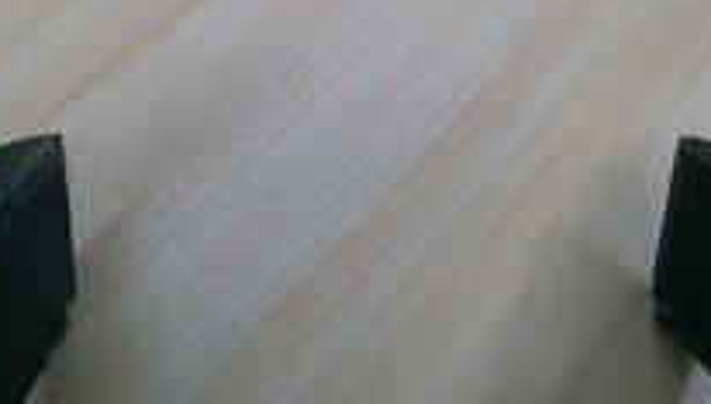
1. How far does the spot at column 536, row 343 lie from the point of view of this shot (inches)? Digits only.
4.2
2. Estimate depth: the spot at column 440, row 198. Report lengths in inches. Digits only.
4.5
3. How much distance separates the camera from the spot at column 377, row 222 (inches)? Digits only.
4.4
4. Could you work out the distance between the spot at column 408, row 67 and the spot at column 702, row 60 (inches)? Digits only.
1.9
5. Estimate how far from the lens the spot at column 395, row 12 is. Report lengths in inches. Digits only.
4.9
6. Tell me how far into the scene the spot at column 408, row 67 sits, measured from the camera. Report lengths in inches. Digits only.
4.8
